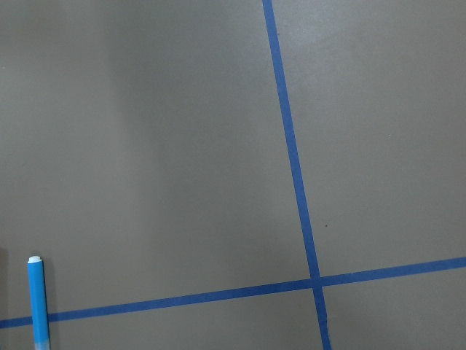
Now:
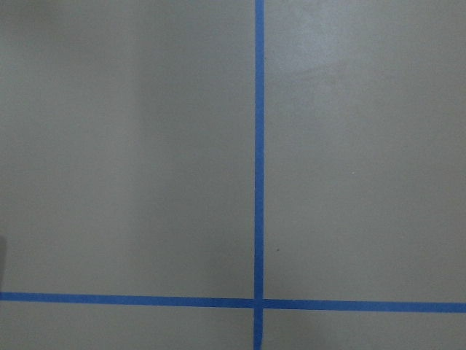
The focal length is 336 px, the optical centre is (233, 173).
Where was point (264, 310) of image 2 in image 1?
[323, 288]
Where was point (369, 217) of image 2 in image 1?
[414, 176]
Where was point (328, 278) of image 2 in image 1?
[383, 245]
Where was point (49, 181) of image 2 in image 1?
[83, 197]
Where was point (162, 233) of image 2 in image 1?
[206, 229]
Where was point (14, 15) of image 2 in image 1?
[18, 39]
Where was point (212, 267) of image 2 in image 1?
[262, 254]
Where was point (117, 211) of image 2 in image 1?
[157, 215]
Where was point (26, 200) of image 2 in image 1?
[64, 219]
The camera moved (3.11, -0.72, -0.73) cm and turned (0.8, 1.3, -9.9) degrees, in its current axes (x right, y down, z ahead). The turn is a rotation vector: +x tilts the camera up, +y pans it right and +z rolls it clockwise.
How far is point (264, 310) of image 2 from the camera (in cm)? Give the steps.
Match in image 1: (323, 288)
Lens distortion: small
Corrected for the turn = (323, 288) rotated by (-0.8, -1.3, 9.9) degrees = (294, 306)
Parallax in x = 294 − 264 = 30 px
Pixels from centre = 294 − 233 = 61 px
Depth = (focal length × move right − pixels from centre × move ahead) ÷ parallax = (336 × 3.11 − 61 × (-0.73)) ÷ 30 = (1044.96 − (-44.53)) ÷ 30 = 1089.49 ÷ 30 = 36.3 cm
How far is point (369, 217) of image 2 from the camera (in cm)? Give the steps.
Match in image 1: (414, 176)
Lens distortion: small
Corrected for the turn = (414, 176) rotated by (-0.8, -1.3, 9.9) degrees = (401, 211)
Parallax in x = 401 − 369 = 32 px
Pixels from centre = 401 − 233 = 168 px
Depth = (focal length × move right − pixels from centre × move ahead) ÷ parallax = (336 × 3.11 − 168 × (-0.73)) ÷ 32 = (1044.96 − (-122.64)) ÷ 32 = 1167.6 ÷ 32 = 36.5 cm
